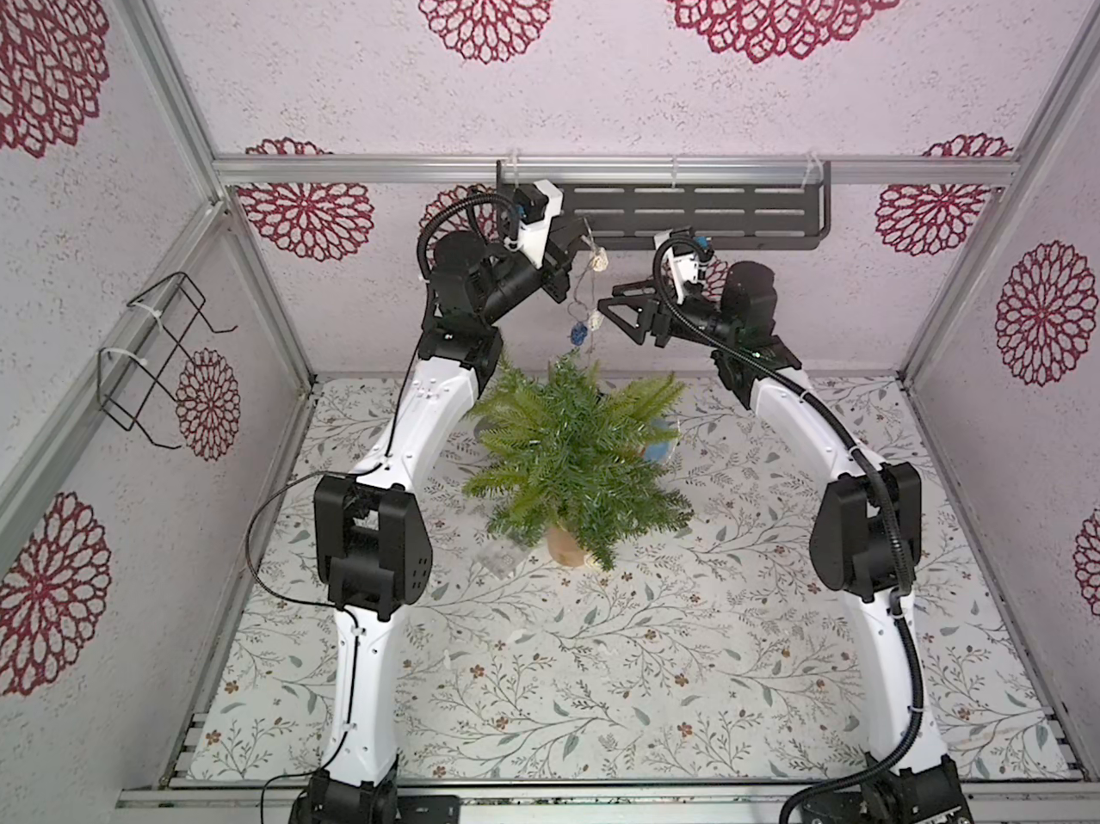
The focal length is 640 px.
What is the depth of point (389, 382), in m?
1.239
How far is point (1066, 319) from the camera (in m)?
0.898
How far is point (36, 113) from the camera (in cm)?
65.9
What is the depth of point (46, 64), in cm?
67.0
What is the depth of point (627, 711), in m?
0.846
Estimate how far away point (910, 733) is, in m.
0.652
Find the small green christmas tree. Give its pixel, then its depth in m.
(571, 465), 0.751 m
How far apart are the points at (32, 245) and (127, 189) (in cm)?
18.2
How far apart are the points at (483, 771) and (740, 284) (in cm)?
67.6
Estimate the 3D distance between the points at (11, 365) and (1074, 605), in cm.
130.2
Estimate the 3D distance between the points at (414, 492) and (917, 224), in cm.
92.8
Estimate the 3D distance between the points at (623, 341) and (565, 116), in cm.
43.8
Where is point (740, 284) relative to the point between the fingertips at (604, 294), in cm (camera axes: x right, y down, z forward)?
15.7, 1.4, -12.0
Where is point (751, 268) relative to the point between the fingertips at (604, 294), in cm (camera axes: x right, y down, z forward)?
17.4, -0.8, -10.5
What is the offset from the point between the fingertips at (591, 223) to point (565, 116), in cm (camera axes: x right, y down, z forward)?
-3.5, -18.5, 10.1
